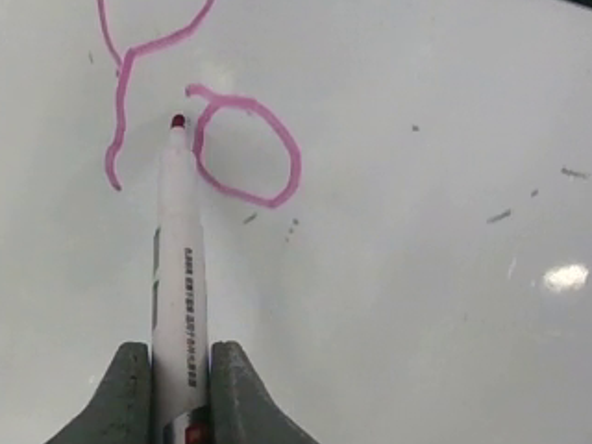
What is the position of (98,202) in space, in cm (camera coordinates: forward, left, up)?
(20.4, 5.2, 0.5)

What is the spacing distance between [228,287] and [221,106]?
1.94 inches

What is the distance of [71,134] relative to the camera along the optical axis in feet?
0.64

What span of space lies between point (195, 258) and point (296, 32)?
60 mm

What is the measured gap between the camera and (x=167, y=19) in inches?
7.03

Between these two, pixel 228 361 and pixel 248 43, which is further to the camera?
pixel 248 43

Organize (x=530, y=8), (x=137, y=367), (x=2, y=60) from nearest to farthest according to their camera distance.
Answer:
(x=137, y=367)
(x=530, y=8)
(x=2, y=60)

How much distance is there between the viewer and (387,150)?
0.18m

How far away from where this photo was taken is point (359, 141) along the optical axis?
18.3 cm

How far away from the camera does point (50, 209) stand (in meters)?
0.21

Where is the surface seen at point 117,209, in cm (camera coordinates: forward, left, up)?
(20.4, 4.7, 0.3)

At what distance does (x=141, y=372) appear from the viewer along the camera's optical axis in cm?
12.1

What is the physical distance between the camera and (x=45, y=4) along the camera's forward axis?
0.596 ft

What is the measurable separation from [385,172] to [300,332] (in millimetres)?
51

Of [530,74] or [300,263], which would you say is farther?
[300,263]

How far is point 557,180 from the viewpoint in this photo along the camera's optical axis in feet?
0.58

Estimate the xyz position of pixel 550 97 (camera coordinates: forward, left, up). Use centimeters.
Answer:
(17.1, -5.1, 2.5)

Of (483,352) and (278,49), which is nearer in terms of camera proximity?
(278,49)

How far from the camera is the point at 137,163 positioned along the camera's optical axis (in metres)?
0.20

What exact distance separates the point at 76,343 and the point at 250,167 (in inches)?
3.24

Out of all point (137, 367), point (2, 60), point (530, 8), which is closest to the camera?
point (137, 367)

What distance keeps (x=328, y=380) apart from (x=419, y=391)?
0.02 metres

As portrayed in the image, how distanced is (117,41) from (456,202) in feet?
0.28
